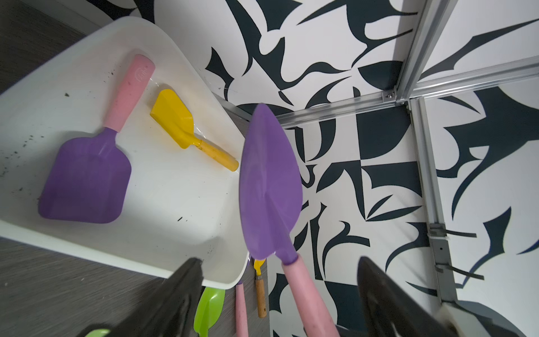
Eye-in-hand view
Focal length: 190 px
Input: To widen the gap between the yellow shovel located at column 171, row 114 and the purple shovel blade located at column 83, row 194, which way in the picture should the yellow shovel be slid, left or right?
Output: right
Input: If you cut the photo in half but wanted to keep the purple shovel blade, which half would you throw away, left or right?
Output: right
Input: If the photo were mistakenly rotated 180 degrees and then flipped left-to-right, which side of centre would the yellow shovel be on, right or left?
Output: left
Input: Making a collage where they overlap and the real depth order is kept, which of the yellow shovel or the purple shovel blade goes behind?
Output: the yellow shovel
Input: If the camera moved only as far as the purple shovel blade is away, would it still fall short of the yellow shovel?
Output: yes
